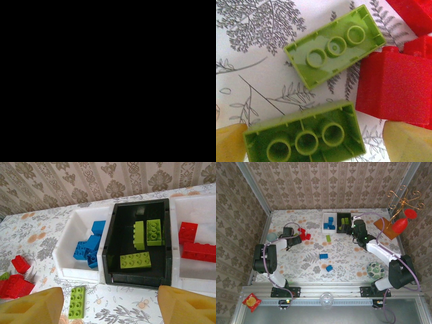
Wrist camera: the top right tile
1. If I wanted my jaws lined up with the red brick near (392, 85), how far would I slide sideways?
4.3 centimetres right.
